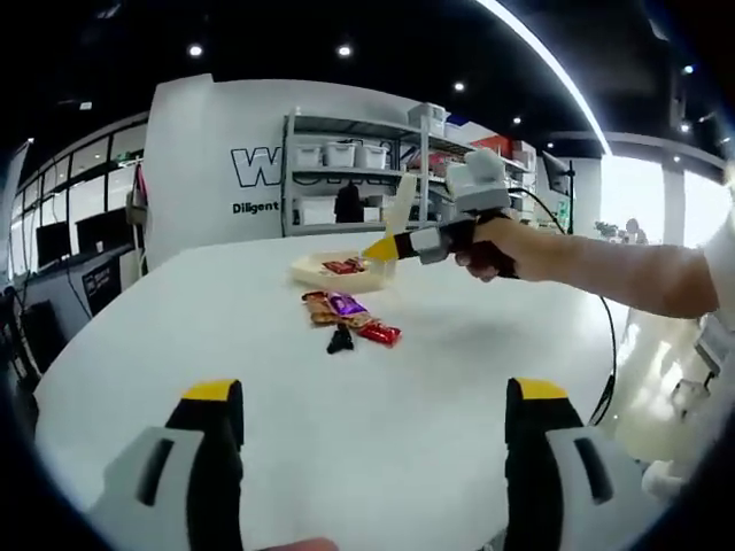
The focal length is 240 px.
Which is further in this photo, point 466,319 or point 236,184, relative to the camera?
point 236,184

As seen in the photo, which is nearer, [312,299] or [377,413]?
[377,413]

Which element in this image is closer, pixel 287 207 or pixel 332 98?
pixel 287 207

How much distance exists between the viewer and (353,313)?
31.2 centimetres

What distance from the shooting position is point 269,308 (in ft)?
1.12

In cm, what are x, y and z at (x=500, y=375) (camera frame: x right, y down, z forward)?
(12.4, 9.7, 19.6)

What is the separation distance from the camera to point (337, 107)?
7.940 ft

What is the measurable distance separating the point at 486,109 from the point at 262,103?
11.162 feet

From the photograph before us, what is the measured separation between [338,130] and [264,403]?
2829mm

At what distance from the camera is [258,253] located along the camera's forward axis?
29.51 inches

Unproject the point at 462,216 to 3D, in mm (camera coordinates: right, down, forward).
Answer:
(96, -63, 241)

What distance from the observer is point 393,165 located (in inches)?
115.59

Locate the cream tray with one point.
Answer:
(308, 271)

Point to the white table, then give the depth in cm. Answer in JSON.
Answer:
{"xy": [230, 333], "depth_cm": 26.1}

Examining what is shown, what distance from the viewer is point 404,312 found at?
0.34m

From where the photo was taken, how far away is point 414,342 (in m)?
0.26

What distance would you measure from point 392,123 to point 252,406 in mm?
2773

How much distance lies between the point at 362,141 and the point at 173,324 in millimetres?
2918

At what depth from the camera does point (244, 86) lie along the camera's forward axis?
5.958 feet
